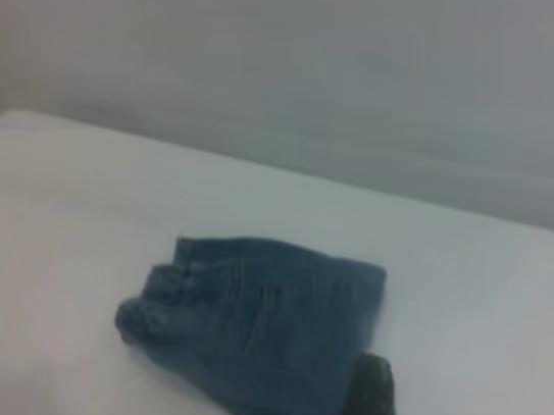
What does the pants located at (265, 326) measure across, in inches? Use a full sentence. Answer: The physical width of the pants located at (265, 326) comes out to 9.7 inches.
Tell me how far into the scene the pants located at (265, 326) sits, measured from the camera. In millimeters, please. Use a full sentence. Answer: The camera is separated from the pants located at (265, 326) by 651 millimeters.
